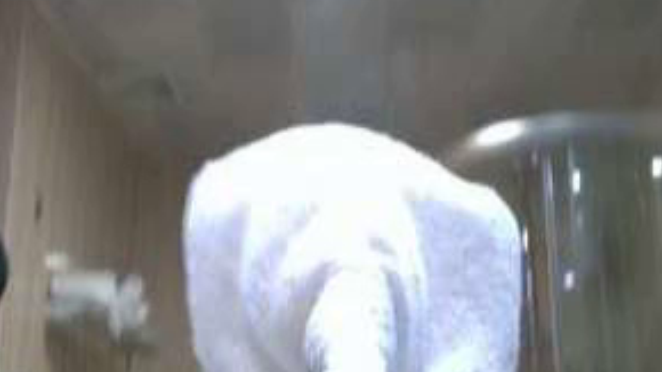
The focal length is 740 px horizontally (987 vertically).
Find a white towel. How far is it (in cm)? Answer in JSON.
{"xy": [354, 268], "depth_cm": 18.9}
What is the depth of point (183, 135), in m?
2.76
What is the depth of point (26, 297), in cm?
196.4
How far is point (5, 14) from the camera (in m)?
2.03
